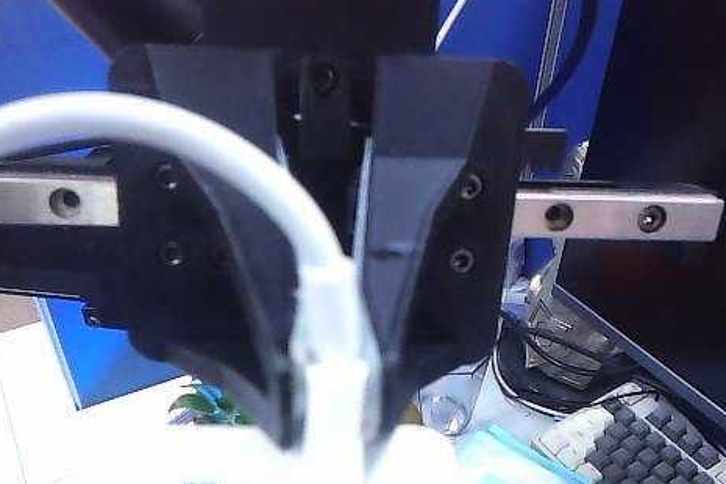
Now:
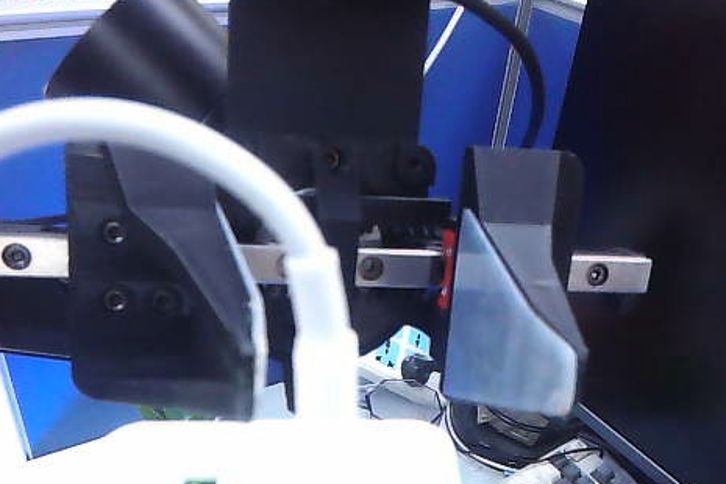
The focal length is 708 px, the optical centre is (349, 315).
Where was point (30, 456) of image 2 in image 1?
[79, 406]
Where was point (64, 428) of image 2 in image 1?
[114, 378]
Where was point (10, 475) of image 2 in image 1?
[61, 425]
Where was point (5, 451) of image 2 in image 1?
[56, 402]
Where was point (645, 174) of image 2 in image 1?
[711, 92]
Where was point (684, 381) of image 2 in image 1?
out of view
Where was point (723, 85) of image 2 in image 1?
out of view
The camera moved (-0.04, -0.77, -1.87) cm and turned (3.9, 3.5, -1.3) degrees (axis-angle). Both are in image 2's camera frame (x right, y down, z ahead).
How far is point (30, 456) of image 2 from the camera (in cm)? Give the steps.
In image 1: (79, 406)
Lens distortion: small
With the camera's turn undone = (79, 406) rotated by (-3.9, -3.5, 1.3) degrees = (22, 452)
Parallax in x = 22 - 30 = -8 px, too small to triangulate
Estimated depth ≈ 78.7 cm
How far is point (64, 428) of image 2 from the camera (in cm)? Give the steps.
In image 1: (114, 378)
Lens distortion: small
With the camera's turn undone = (114, 378) rotated by (-3.9, -3.5, 1.3) degrees = (61, 423)
Parallax in y = 423 - 428 = -5 px, too small to triangulate
Estimated depth ≈ 78.4 cm
